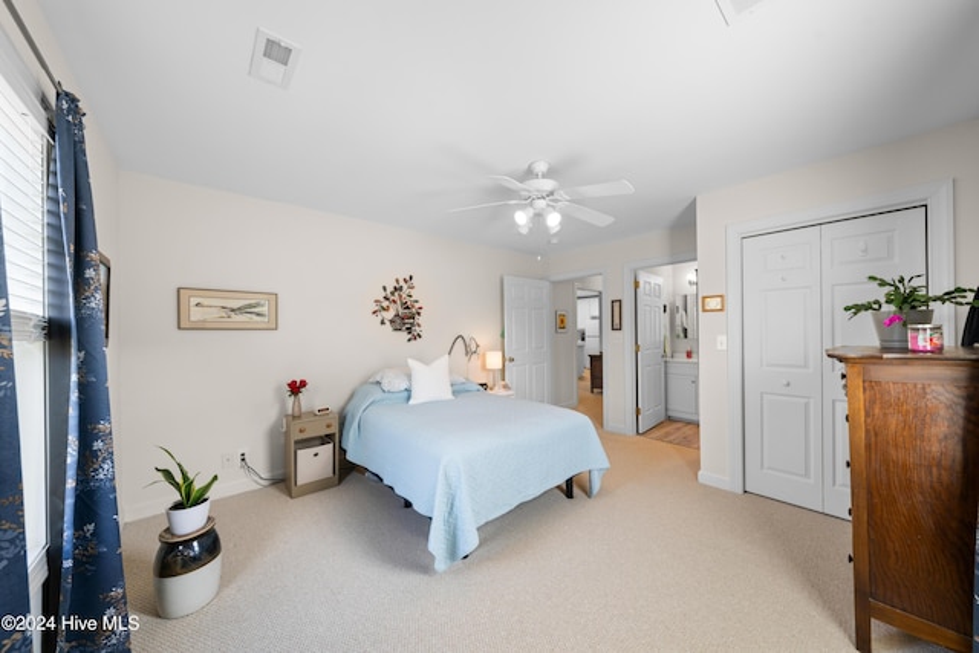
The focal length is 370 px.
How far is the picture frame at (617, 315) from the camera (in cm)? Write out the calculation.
Edges: (616, 299), (616, 331)
Real size ≈ 40.6 cm
Size in pixels = 331 - 299 = 32 px
Distance from the camera = focal length · real size / size in pixels = 370 · 40.6 / 32 = 469.4 cm
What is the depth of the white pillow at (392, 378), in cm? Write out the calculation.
Edges: (368, 381), (410, 379)
Real size ≈ 37.9 cm
Size in pixels = √((410 - 368)² + (381 - 379)²) = 42 px
Distance from the camera = focal length · real size / size in pixels = 370 · 37.9 / 42 = 333.9 cm
